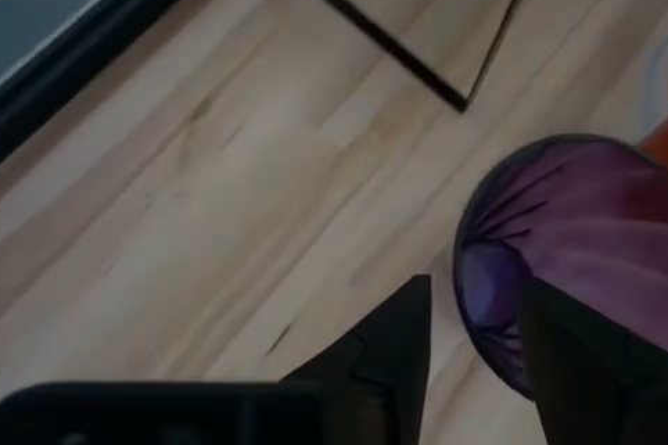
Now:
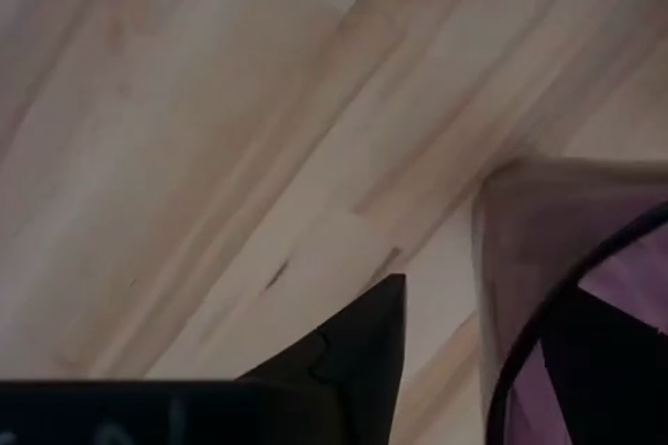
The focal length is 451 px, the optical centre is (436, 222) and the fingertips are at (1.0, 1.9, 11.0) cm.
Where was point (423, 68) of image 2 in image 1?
[396, 184]
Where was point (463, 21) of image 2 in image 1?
[423, 154]
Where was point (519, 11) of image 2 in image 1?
[459, 149]
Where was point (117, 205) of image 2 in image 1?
[160, 278]
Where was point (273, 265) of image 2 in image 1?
[278, 330]
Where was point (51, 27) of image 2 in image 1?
[140, 154]
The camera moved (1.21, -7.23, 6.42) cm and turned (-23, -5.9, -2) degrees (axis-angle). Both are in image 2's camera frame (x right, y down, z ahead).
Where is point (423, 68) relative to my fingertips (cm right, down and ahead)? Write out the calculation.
Match in image 1: (396, 184)
Lens distortion: small
Without the rotation = (396, 184) rotated by (23, 5.9, 2) degrees = (446, -16)
Disparity in y = -16 - 68 = -84 px
Pixels from centre = -16 - 222 = -238 px
Depth = (focal length × move down - pixels from centre × move ahead) / disparity = (451 × (-7.23) - (-238) × 6.42) / (-84) = (-3260.73 - (-1527.96)) / (-84) = -1732.77 / (-84) = 20.6 cm
Right of the camera = (x - centre x) × depth / focal length = (423 - 436) × 20.6 / 451 = -0.6 cm
Down from the camera = (y - centre y) × depth / focal length = (68 - 222) × 20.6 / 451 = -7.0 cm
From the fingertips = (right, down, depth) - fingertips = (-0.6, -7.0, 20.6) - (1.0, 1.9, 11.0) = (-1.6, -8.9, 9.6) cm
If I closed now, would that point be between the fingertips? no
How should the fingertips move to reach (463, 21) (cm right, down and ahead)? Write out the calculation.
Match in image 1: (423, 154)
Lens distortion: small
Without the rotation = (423, 154) rotated by (23, 5.9, 2) degrees = (478, -55)
Disparity in y = -55 - 21 = -76 px
Pixels from centre = -55 - 222 = -277 px
Depth = (focal length × move down - pixels from centre × move ahead) / disparity = (451 × (-7.23) - (-277) × 6.42) / (-76) = (-3260.73 - (-1778.34)) / (-76) = -1482.39 / (-76) = 19.5 cm
Right of the camera = (x - centre x) × depth / focal length = (463 - 436) × 19.5 / 451 = 1.2 cm
Down from the camera = (y - centre y) × depth / focal length = (21 - 222) × 19.5 / 451 = -8.7 cm
From the fingertips = (right, down, depth) - fingertips = (1.2, -8.7, 19.5) - (1.0, 1.9, 11.0) = (0.2, -10.6, 8.5) cm
If I closed now, would that point be between the fingertips? no
